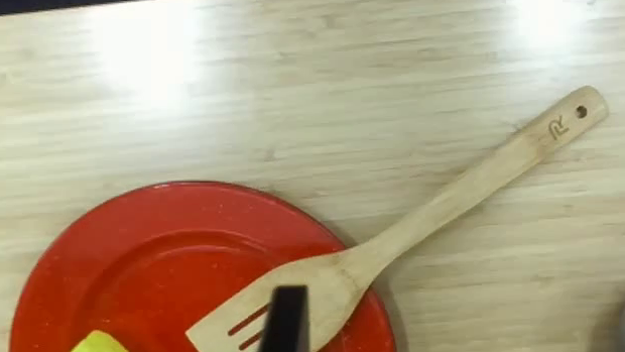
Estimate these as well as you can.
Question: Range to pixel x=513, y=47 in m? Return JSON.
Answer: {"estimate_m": 0.462}

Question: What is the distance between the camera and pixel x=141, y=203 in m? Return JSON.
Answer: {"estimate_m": 0.479}

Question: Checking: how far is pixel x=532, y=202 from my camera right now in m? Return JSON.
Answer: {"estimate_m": 0.471}

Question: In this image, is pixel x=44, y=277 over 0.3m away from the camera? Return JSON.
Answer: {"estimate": true}

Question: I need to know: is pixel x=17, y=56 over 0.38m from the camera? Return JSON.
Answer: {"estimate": true}

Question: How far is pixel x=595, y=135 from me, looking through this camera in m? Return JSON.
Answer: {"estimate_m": 0.462}

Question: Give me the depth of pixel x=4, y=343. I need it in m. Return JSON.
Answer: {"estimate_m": 0.519}

